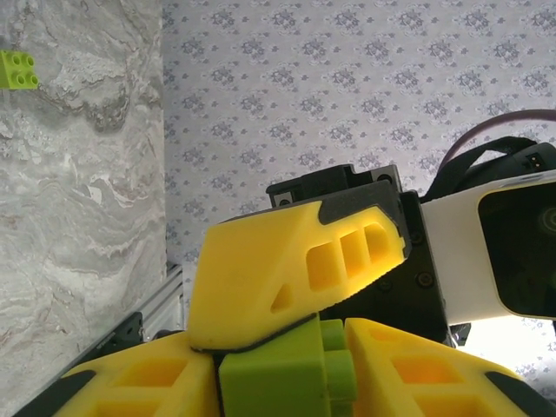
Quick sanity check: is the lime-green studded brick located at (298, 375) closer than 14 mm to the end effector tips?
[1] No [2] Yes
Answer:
1
